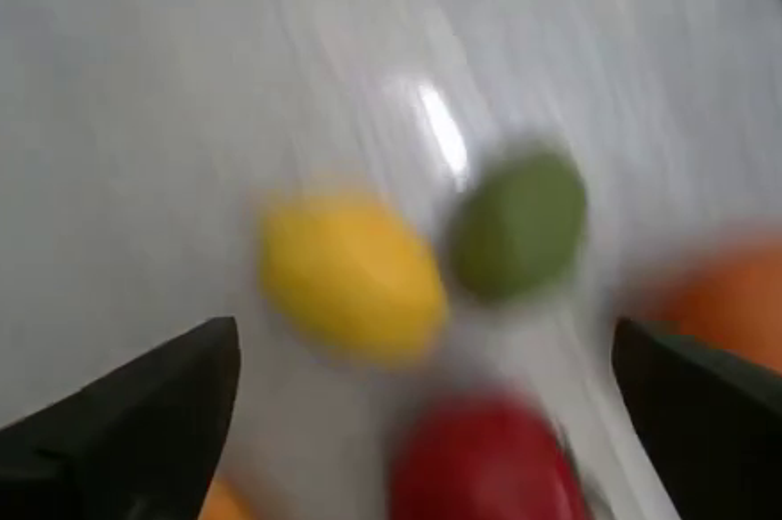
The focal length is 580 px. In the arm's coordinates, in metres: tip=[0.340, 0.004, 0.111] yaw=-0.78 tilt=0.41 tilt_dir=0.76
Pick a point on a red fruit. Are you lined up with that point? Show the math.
Red fruit: pixel (487, 501)
Spot straight below the gripper: (402, 313)
Offset right in the image ≈ 0.024 m
Offset up in the image ≈ -0.054 m
Image right, in the arm's axes = (cos(yaw), sin(yaw)) = (cos(-0.78), sin(-0.78)) = (0.711, -0.703)
Image up, in the arm's axes = (-sin(yaw), cos(yaw)) = (0.703, 0.711)
Move = offset right · image right + offset up · image up = 0.024 · (0.711, -0.703) + (-0.054) · (0.703, 0.711) = (-0.021, -0.055) m
Target = tip + move = (0.340, 0.004) + (-0.021, -0.055) = (0.319, -0.051) m
Length of the move = √((-0.021)² + (-0.055)²) = 0.059 m
Lined up (within 0.02 m)? 0.059 ≥ 0.02, so no
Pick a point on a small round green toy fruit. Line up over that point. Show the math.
Small round green toy fruit: pixel (519, 221)
Spot straight below the gripper: (402, 313)
Offset right in the image ≈ 0.039 m
Offset up in the image ≈ 0.030 m
Image right, in the arm's axes = (cos(yaw), sin(yaw)) = (cos(-0.78), sin(-0.78)) = (0.711, -0.703)
Image up, in the arm's axes = (-sin(yaw), cos(yaw)) = (0.703, 0.711)
Move = offset right · image right + offset up · image up = 0.039 · (0.711, -0.703) + 0.030 · (0.703, 0.711) = (0.049, -0.006) m
Target = tip + move = (0.340, 0.004) + (0.049, -0.006) = (0.389, -0.002) m
Length of the move = √(0.049² + (-0.006)²) = 0.049 m
Lined up before moving (within 0.02 m)? 0.049 ≥ 0.02, so no
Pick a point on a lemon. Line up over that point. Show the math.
Lemon: pixel (350, 269)
Spot straight below the gripper: (402, 313)
Offset right in the image ≈ -0.017 m
Offset up in the image ≈ 0.014 m
Image right, in the arm's axes = (cos(yaw), sin(yaw)) = (cos(-0.78), sin(-0.78)) = (0.711, -0.703)
Image up, in the arm's axes = (-sin(yaw), cos(yaw)) = (0.703, 0.711)
Move = offset right · image right + offset up · image up = -0.017 · (0.711, -0.703) + 0.014 · (0.703, 0.711) = (-0.002, 0.022) m
Target = tip + move = (0.340, 0.004) + (-0.002, 0.022) = (0.338, 0.026) m
Length of the move = √((-0.002)² + 0.022²) = 0.022 m
Lined up before moving (within 0.02 m)? 0.022 ≥ 0.02, so no
